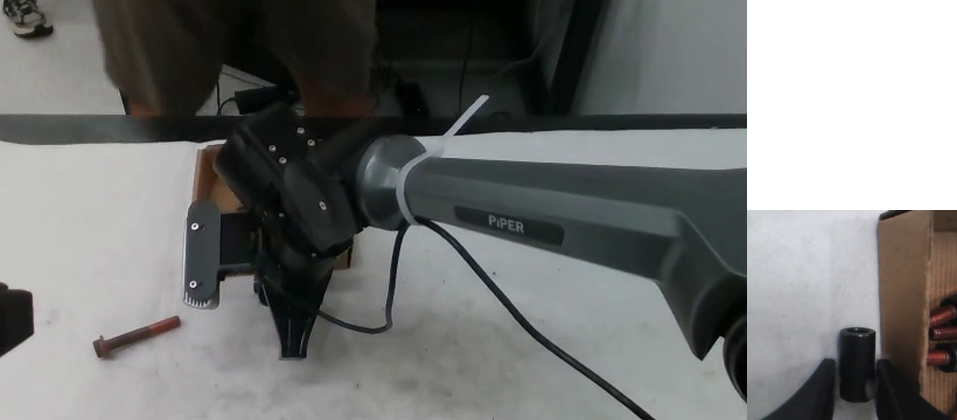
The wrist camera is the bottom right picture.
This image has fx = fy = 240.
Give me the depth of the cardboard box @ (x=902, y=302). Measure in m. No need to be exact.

~0.10 m

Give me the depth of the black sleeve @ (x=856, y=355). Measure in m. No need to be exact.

~0.10 m

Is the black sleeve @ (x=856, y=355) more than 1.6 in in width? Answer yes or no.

no

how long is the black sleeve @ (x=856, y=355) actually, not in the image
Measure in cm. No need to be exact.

~3 cm

